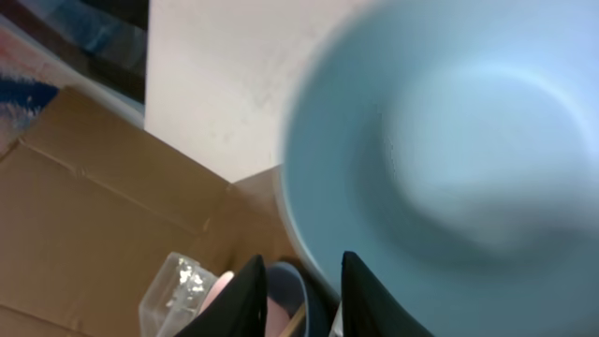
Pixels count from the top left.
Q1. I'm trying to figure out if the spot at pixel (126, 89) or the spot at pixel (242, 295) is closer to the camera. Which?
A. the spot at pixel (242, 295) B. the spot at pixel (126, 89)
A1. A.

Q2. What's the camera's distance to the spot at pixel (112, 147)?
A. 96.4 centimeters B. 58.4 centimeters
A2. A.

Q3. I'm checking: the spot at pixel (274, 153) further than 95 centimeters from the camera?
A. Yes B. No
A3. B.

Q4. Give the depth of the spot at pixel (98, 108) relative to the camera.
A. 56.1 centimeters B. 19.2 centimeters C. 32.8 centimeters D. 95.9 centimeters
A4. D.

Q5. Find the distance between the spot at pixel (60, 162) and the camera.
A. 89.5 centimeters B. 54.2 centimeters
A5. A.

